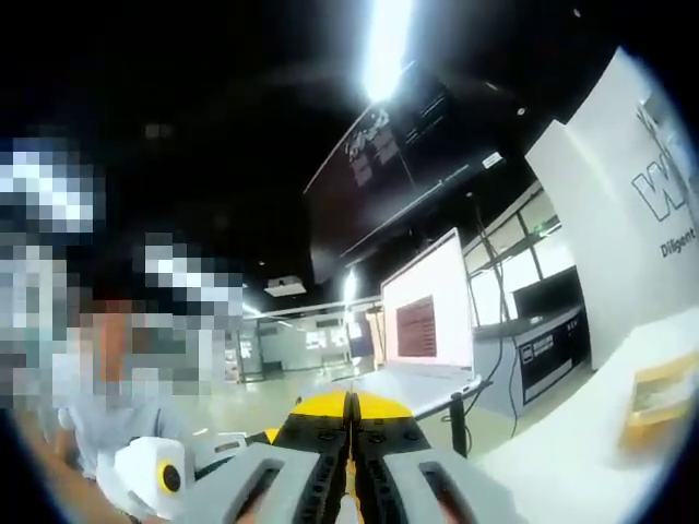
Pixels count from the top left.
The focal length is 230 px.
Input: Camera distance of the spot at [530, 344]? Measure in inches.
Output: About 57.1 inches from the camera.
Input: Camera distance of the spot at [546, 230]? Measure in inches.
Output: About 93.8 inches from the camera.
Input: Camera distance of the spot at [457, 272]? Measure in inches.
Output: About 13.5 inches from the camera.
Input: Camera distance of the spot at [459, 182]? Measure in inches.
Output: About 12.1 inches from the camera.
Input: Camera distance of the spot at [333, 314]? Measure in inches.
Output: About 196.5 inches from the camera.
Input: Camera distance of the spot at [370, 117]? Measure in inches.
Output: About 17.9 inches from the camera.
